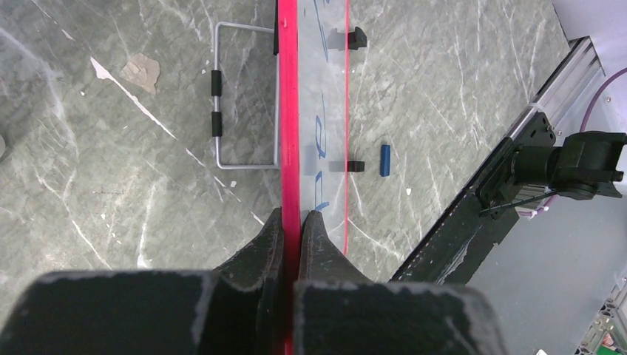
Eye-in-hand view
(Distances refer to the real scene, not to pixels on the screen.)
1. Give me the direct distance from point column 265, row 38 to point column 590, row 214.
about 28.4 inches
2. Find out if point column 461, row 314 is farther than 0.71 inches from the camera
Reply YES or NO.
YES
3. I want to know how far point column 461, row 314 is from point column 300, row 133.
about 3.6 inches
